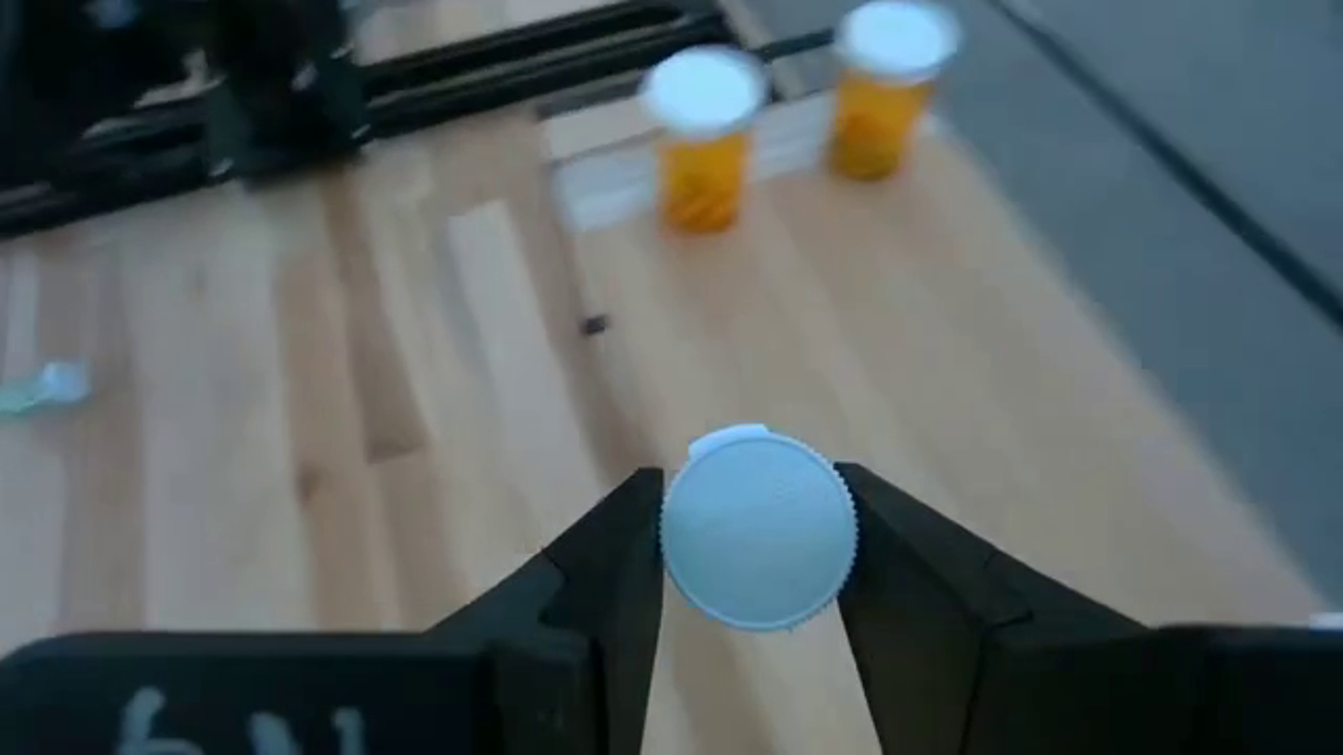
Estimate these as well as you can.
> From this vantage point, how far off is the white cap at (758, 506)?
That's 9.1 cm.
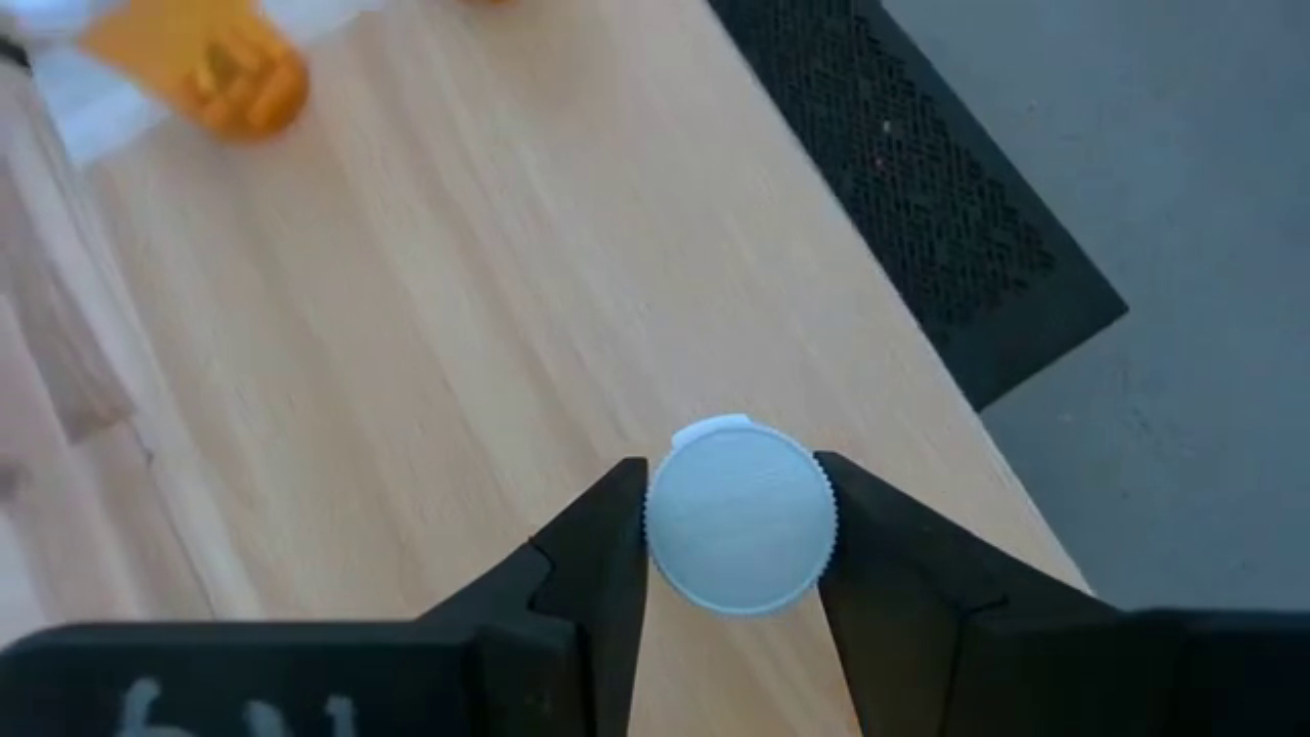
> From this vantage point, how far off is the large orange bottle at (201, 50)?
That's 19.1 cm.
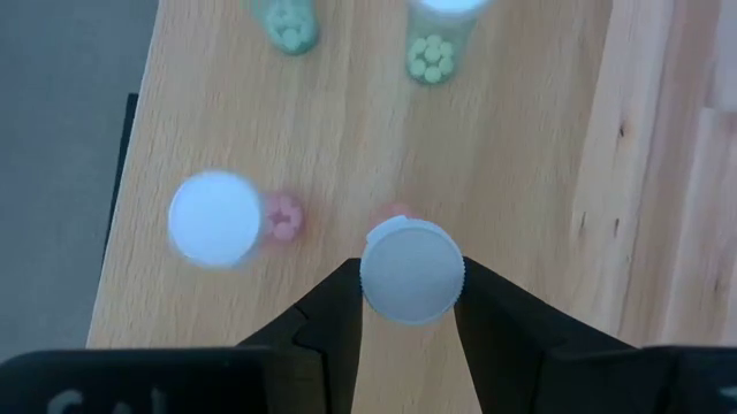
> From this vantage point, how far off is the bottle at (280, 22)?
That's 14.8 cm.
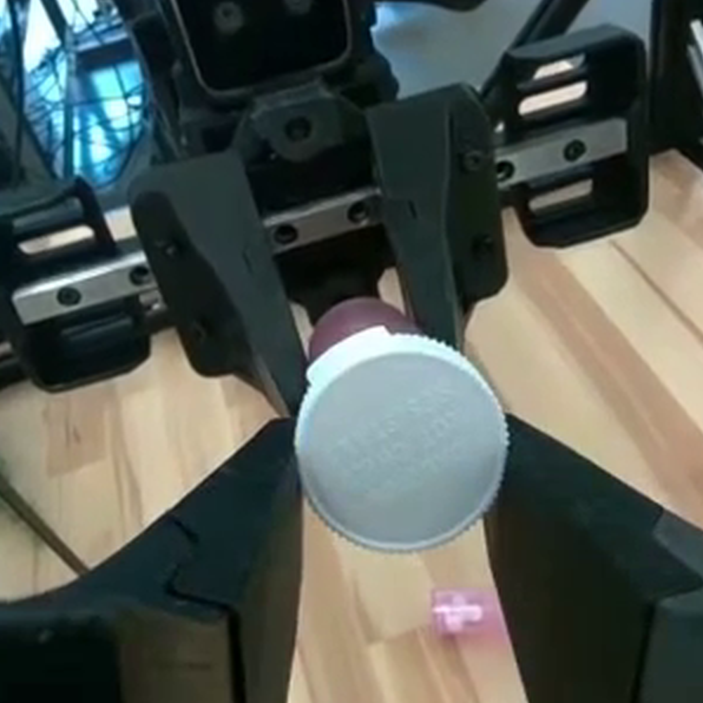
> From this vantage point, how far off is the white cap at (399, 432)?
That's 9.0 cm.
